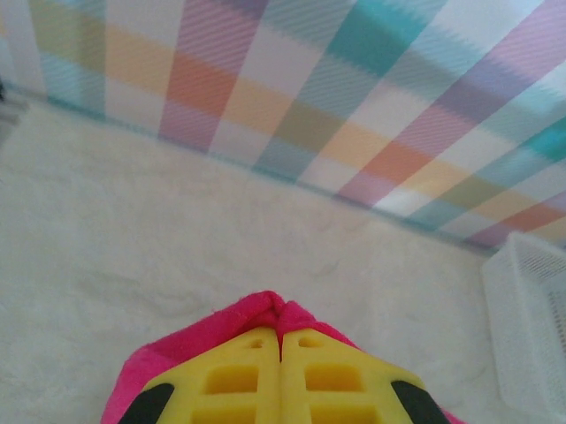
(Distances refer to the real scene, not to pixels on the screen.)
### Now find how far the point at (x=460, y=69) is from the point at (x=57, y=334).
58.8cm.

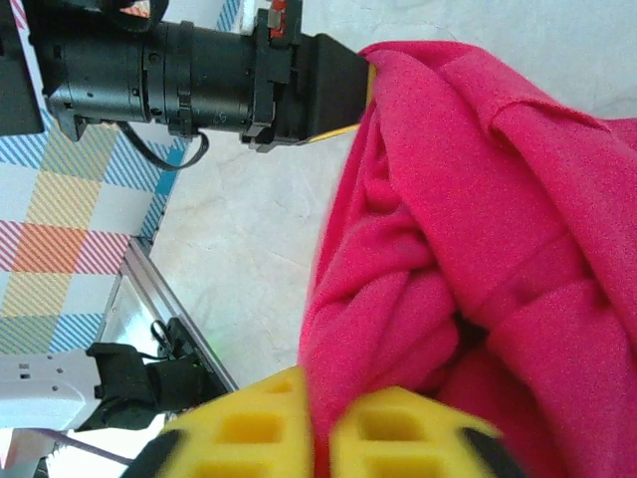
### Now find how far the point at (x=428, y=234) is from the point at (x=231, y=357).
42.1cm.

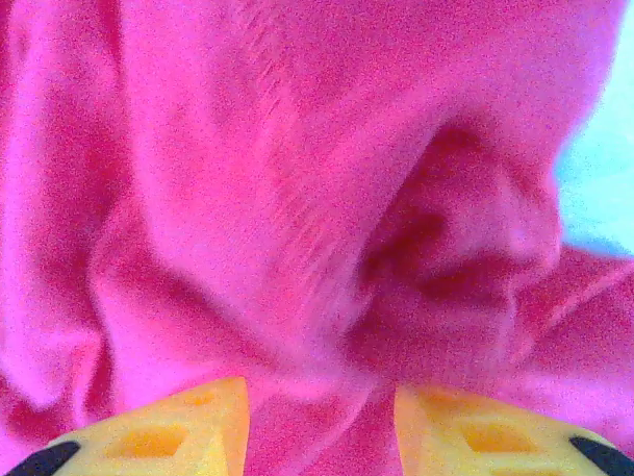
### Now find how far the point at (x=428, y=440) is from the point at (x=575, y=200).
6.0cm.

